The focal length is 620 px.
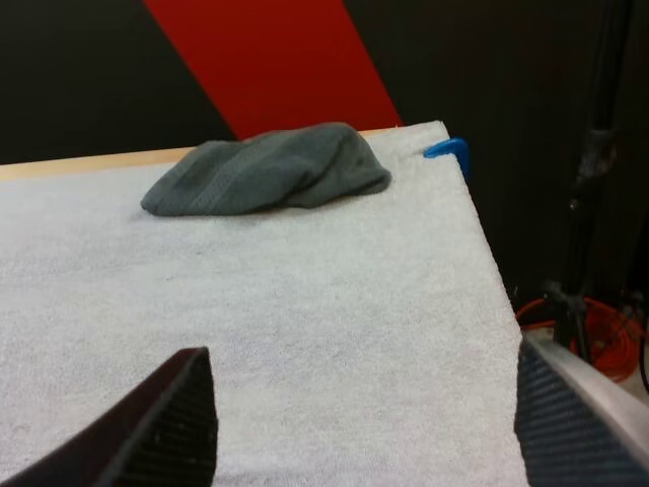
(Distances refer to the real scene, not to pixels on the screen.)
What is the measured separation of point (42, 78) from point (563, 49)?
0.810 meters

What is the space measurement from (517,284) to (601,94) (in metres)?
0.488

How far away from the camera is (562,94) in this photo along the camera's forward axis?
0.977 m

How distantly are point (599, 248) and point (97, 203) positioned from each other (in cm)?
90.4

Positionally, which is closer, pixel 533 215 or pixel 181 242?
pixel 181 242

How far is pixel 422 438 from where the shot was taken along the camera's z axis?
45.7cm

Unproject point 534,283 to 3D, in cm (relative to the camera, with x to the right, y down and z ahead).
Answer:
(40.9, 6.2, 125.1)

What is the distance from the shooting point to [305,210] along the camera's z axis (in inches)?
27.33

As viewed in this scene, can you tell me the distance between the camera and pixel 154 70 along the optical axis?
982 millimetres

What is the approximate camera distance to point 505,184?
3.581 feet

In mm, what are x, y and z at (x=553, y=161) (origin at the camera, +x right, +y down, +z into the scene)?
(376, -155, 1056)

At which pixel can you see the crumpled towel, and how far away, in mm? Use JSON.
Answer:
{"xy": [270, 168], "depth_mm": 675}

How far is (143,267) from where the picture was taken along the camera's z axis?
640 mm

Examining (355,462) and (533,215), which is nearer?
(355,462)

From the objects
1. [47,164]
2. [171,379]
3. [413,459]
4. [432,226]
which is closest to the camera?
[171,379]

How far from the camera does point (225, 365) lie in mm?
528

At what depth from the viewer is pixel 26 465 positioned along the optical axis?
47.1 centimetres

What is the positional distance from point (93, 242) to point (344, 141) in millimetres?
299
